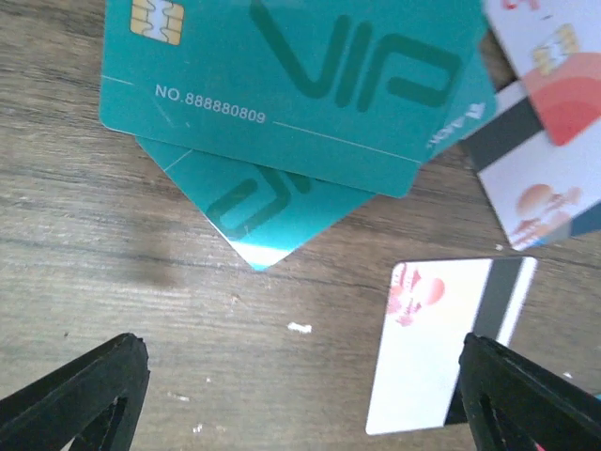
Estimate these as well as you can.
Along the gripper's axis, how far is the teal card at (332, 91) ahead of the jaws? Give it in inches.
1.1 inches
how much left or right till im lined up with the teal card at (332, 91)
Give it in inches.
0.3 inches right
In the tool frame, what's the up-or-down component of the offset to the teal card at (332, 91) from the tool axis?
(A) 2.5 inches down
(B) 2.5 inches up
(B)
